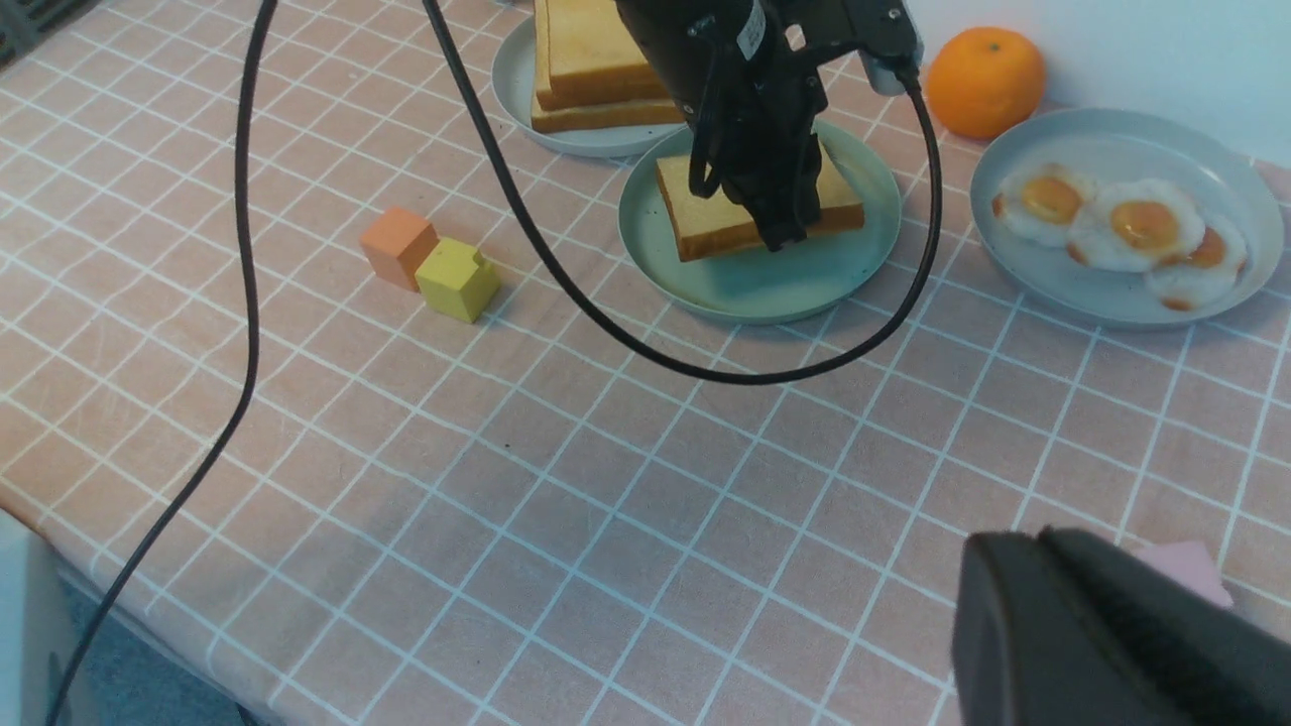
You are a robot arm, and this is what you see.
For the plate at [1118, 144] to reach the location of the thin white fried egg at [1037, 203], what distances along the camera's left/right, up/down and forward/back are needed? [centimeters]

Left by 7cm, then down by 5cm, then back by 3cm

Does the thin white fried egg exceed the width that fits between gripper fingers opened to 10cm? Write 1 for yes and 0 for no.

0

